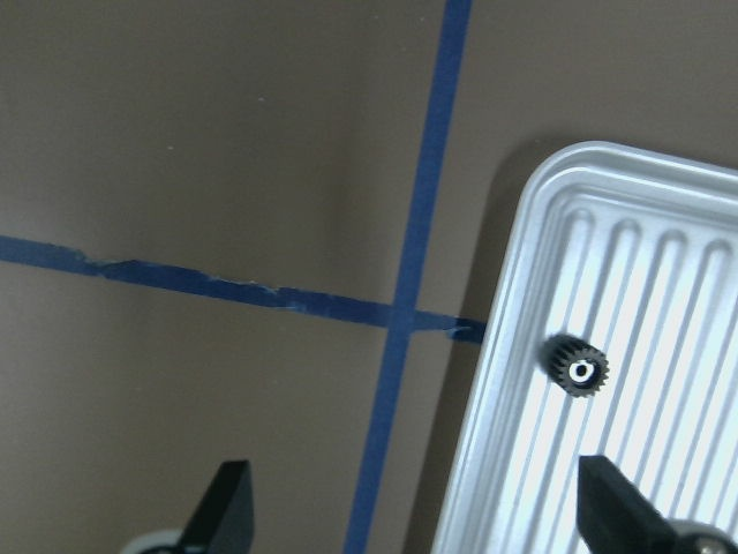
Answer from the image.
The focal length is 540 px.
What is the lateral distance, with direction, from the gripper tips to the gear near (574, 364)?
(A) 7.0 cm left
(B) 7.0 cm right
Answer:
(B)
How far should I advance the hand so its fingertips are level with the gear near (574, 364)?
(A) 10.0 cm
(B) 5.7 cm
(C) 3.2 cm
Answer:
(B)
